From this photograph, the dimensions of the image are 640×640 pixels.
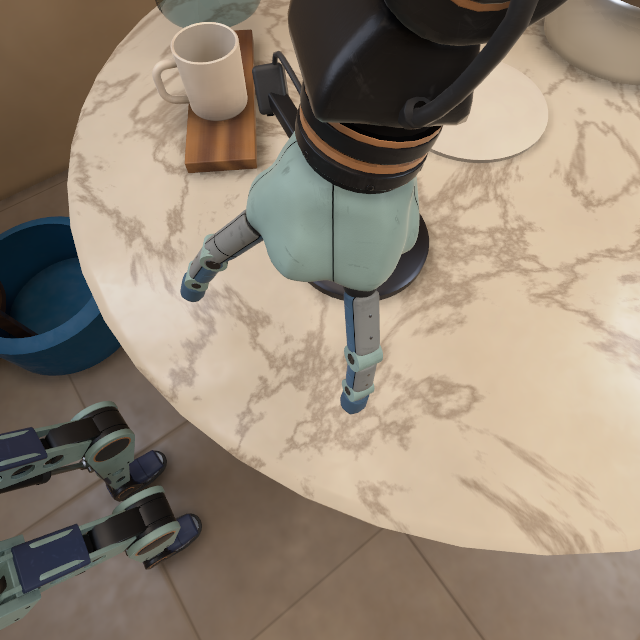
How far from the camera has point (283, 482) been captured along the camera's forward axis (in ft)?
1.430

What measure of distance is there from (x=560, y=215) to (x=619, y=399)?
253mm

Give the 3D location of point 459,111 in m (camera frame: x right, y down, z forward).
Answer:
(0.050, -0.074, 0.149)

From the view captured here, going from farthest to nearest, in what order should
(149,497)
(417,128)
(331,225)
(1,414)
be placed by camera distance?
1. (1,414)
2. (149,497)
3. (331,225)
4. (417,128)

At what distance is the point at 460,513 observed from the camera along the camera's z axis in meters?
0.415

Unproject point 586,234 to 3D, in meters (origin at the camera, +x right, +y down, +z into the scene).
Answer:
(0.353, -0.113, 0.556)

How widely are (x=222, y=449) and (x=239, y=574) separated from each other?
1.031 feet

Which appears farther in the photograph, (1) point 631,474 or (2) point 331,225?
(1) point 631,474

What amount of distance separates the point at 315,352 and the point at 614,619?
3.703ft

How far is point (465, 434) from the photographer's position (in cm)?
44.7

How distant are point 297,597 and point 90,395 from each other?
81.5 centimetres

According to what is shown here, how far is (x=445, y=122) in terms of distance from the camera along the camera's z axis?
154 mm

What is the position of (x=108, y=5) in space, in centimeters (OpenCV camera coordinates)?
(-67.2, -99.9, 133.3)

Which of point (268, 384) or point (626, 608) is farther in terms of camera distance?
point (626, 608)

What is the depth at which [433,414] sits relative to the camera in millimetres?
456

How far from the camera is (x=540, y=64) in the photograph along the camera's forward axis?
0.703 metres

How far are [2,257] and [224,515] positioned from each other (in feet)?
3.393

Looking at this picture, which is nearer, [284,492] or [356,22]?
[356,22]

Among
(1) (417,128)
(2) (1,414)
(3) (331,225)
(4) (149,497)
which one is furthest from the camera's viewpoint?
(2) (1,414)

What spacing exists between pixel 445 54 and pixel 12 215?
1.873 meters

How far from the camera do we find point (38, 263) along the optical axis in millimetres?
1409

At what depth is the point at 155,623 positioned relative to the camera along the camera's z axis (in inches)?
40.16

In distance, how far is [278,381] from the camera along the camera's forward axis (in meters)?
0.473
